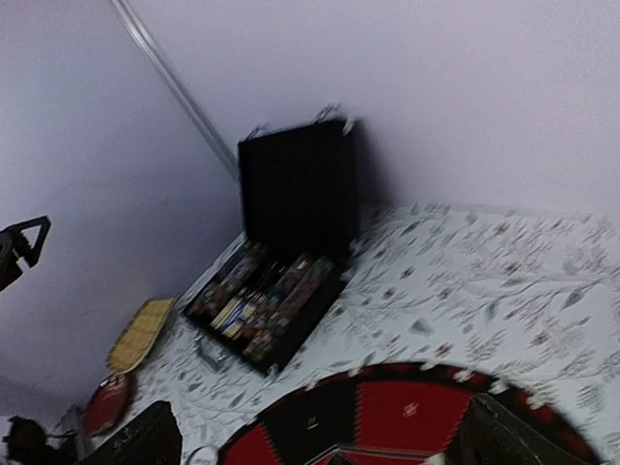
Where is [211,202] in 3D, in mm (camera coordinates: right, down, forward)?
(-253, -76, 899)

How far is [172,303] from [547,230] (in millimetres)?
716

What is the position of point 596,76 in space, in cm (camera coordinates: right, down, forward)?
(28.4, -15.7, 25.5)

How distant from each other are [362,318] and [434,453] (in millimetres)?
217

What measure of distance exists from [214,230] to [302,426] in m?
0.626

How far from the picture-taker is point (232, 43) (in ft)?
1.906

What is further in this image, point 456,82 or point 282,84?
point 282,84

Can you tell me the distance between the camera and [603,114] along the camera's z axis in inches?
10.78

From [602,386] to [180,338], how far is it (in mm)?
686

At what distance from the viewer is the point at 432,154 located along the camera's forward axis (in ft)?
1.602

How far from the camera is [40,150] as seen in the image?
0.623 metres

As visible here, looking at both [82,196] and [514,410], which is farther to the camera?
[82,196]

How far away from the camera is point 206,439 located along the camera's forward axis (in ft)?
1.408

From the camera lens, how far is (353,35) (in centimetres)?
42.4

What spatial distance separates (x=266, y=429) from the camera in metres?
0.397

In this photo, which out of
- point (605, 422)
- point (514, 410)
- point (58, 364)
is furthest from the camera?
point (58, 364)

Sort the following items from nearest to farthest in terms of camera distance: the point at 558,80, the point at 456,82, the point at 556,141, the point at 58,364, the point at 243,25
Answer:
the point at 558,80 < the point at 556,141 < the point at 456,82 < the point at 243,25 < the point at 58,364

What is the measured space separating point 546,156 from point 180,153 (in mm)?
776

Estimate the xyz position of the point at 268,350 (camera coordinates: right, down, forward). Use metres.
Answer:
(-0.056, 0.158, 0.463)

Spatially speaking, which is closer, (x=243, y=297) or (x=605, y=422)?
(x=605, y=422)

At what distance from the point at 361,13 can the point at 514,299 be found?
0.392 metres

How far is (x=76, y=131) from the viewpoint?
0.671 m

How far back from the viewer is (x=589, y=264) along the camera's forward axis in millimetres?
326
